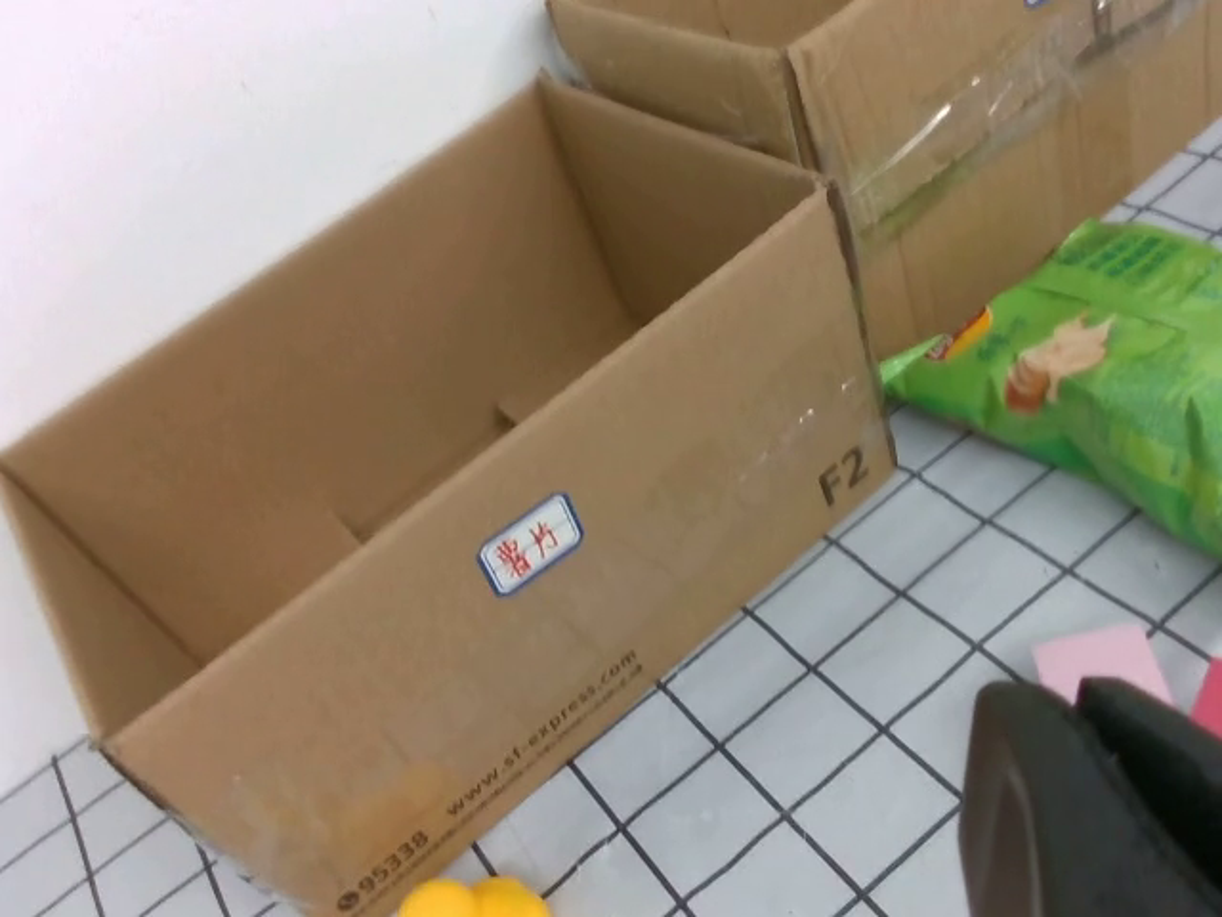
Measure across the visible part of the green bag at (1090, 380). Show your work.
Real size ≈ 11.0 cm
Endpoints: (1050, 462), (1163, 232)
Apparent size = √((1163 - 1050)² + (462 - 232)²) = 256 px
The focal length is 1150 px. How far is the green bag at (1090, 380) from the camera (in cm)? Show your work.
Distance = focal length × real size / apparent size = 1150 × 11.0 / 256 = 49.4 cm
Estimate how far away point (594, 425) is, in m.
0.392
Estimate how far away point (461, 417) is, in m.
0.613
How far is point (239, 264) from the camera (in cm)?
53.4
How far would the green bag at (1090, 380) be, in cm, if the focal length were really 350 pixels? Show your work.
Distance = focal length × real size / apparent size = 350 × 11.0 / 256 = 15.0 cm
